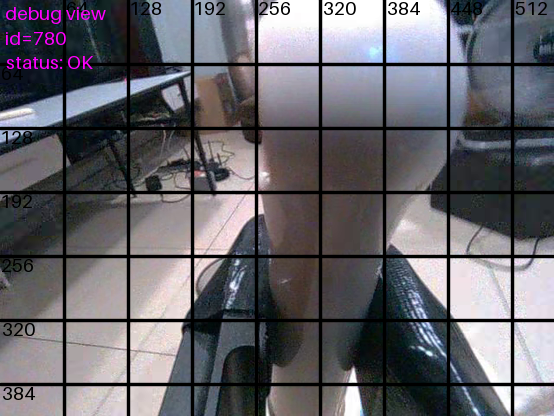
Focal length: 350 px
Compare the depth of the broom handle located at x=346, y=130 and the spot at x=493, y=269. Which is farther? The spot at x=493, y=269.
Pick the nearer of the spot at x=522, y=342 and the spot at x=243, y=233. The spot at x=243, y=233.
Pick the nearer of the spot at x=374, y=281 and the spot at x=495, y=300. The spot at x=374, y=281.
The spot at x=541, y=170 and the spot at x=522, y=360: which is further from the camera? The spot at x=541, y=170.
